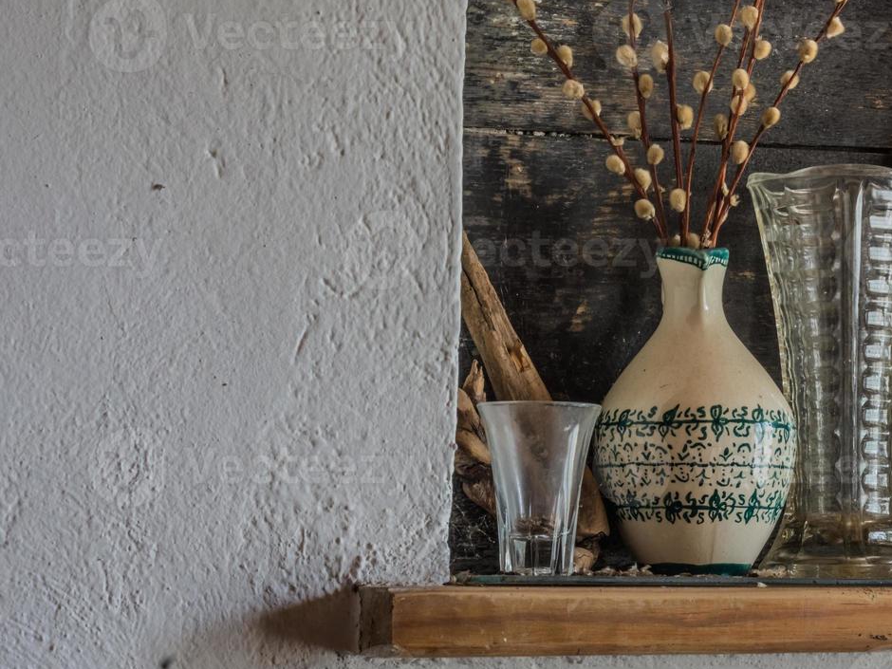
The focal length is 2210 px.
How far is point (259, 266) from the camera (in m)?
1.283
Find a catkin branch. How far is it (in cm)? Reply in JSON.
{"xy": [568, 76], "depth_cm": 140.5}
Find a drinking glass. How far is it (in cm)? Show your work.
Location: (537, 480)
Edge pixels: (536, 575), (539, 402)
Apparent size = √((539 − 536)² + (575 − 402)²) = 173 px
Actual size ≈ 10.2 cm
Depth = focal length × actual size ÷ apparent size = 2210 × 10.2 ÷ 173 = 130.3 cm
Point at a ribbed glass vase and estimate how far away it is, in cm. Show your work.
Location: (843, 361)
Edge pixels: (840, 165), (845, 575)
Apparent size = √((845 − 840)² + (575 − 165)²) = 410 px
Actual size ≈ 25.5 cm
Depth = focal length × actual size ÷ apparent size = 2210 × 25.5 ÷ 410 = 137.5 cm
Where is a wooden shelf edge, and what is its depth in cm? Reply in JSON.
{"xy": [833, 619], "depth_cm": 126.2}
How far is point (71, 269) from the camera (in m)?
1.259
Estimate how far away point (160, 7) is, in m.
1.288
